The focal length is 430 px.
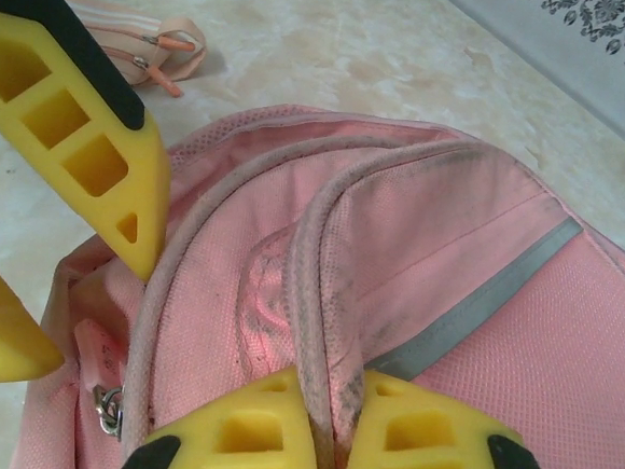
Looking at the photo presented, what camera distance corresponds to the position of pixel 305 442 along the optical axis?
6.4 centimetres

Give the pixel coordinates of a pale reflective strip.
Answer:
(490, 298)

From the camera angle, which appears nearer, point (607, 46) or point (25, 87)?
point (25, 87)

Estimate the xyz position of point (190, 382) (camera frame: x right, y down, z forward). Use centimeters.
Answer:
(-2.6, 3.2, 9.2)

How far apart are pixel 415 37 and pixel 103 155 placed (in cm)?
45.6

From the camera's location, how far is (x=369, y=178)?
0.13m

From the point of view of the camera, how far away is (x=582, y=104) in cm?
45.7

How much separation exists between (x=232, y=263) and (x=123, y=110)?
4.4 centimetres

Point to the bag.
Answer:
(458, 238)

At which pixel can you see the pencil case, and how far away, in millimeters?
[135, 33], 343 millimeters

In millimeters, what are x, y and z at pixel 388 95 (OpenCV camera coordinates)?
(71, -130, 394)

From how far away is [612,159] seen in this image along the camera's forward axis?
38.6cm

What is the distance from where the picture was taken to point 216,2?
454 millimetres

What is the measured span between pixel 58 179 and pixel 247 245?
47 mm

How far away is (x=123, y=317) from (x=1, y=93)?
0.07 m

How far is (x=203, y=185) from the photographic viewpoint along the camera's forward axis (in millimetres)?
149

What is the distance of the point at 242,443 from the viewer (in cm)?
7.2

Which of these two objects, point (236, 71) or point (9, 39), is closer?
point (9, 39)

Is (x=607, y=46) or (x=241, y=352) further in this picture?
(x=607, y=46)

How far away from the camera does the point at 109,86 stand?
0.294ft
